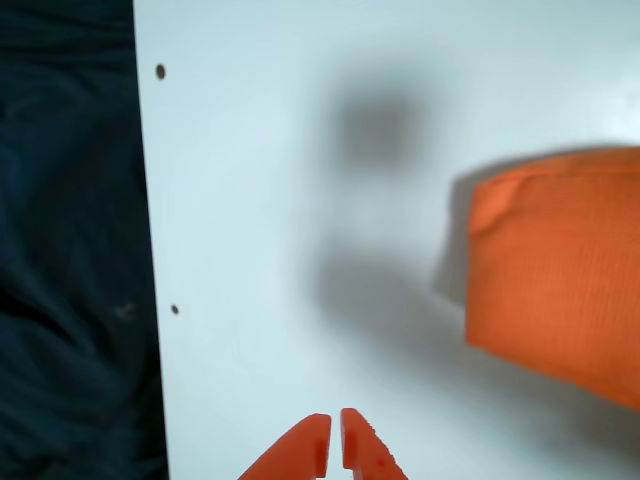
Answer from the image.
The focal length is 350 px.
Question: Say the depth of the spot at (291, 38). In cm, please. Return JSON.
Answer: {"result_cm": 15.1}

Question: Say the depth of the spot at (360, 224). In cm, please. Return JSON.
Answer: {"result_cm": 16.6}

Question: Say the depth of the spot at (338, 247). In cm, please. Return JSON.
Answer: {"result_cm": 17.5}

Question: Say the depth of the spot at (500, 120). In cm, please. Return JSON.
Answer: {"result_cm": 12.9}

